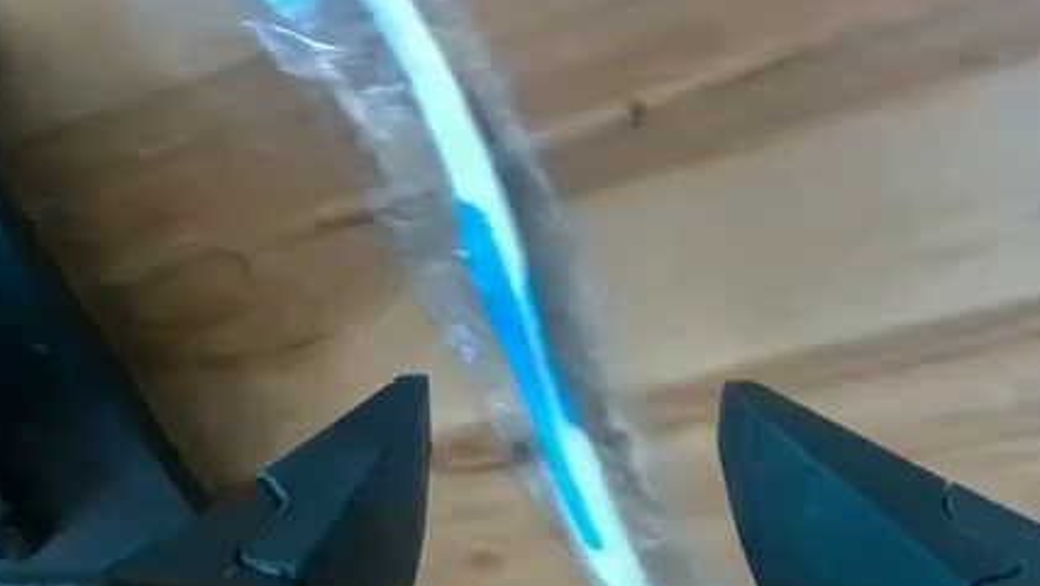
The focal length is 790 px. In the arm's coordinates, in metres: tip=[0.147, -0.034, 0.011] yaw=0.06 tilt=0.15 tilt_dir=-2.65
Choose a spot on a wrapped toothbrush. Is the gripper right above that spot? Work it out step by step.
Wrapped toothbrush: pixel (491, 301)
Going straight down, the gripper lands at: (575, 363)
Error right in the image ≈ -0.013 m
Error up in the image ≈ 0.010 m
Image right, in the arm's axes = (cos(yaw), sin(yaw)) = (cos(0.06), sin(0.06)) = (0.998, 0.060)
Image up, in the arm's axes = (-sin(yaw), cos(yaw)) = (-0.060, 0.998)
Move = error right × image right + error up × image up = -0.013 × (0.998, 0.060) + 0.010 × (-0.060, 0.998) = (-0.014, 0.009) m
New position = tip + move = (0.147, -0.034) + (-0.014, 0.009) = (0.133, -0.025) m
Distance to move = √((-0.014)² + 0.009²) = 0.017 m
Lined up (within 0.02 m)? 0.017 < 0.02, so yes
